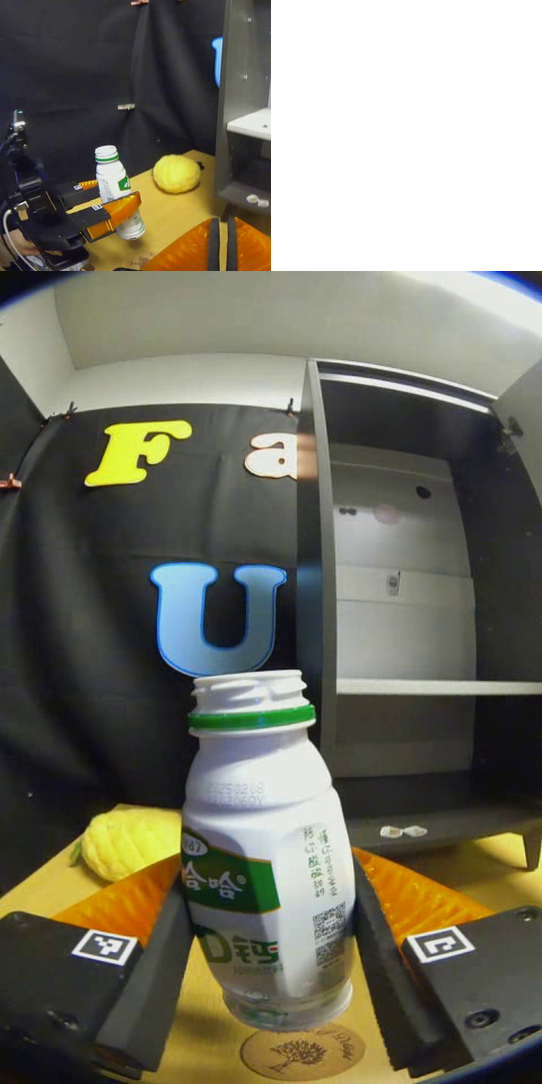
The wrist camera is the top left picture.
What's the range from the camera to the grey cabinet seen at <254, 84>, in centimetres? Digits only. 41.2
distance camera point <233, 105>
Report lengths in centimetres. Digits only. 37.6
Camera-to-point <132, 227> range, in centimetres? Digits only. 31.6
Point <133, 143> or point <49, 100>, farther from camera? point <133, 143>
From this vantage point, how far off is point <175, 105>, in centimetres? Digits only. 93.6
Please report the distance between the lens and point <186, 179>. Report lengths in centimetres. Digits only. 58.8
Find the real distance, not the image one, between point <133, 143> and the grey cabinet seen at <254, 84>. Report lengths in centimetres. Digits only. 82.3
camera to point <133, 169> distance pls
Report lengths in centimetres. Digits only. 118.2
